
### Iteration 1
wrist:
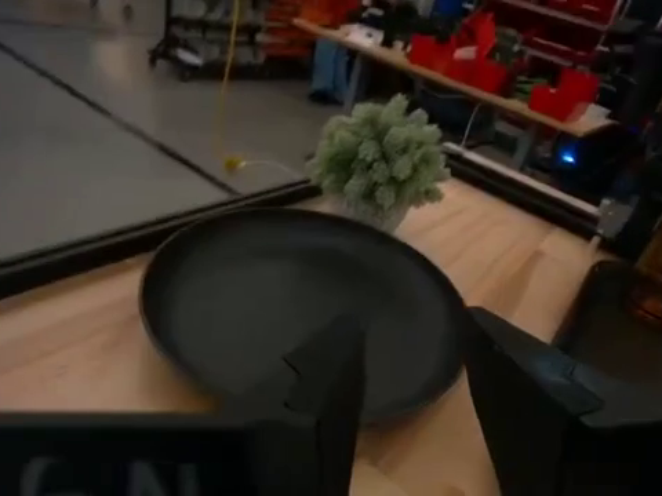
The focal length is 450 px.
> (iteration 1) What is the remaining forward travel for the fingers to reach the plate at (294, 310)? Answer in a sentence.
For the fingertips to be even with the plate at (294, 310), the arm must advance 23.8cm.

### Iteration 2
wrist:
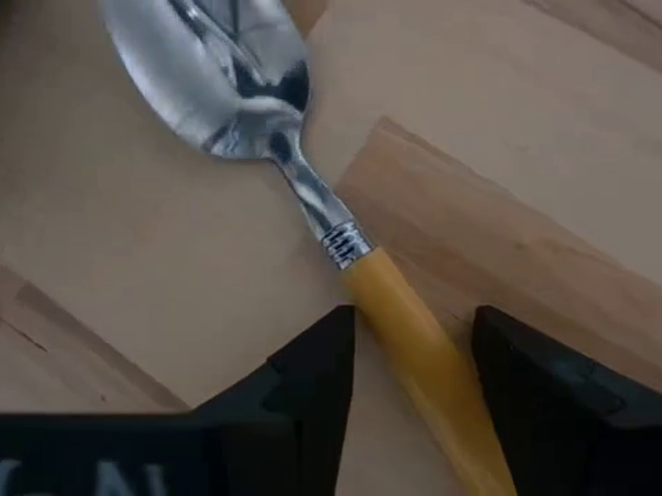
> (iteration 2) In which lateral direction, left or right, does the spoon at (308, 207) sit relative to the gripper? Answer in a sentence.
To reach the spoon at (308, 207), the hand has to go left.
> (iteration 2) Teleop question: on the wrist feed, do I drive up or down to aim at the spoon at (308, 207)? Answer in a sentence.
In my own camera frame, to point at the spoon at (308, 207) I have to go up.
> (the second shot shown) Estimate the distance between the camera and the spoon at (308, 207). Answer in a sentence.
Looking through the camera, the spoon at (308, 207) is about 10.8cm away.
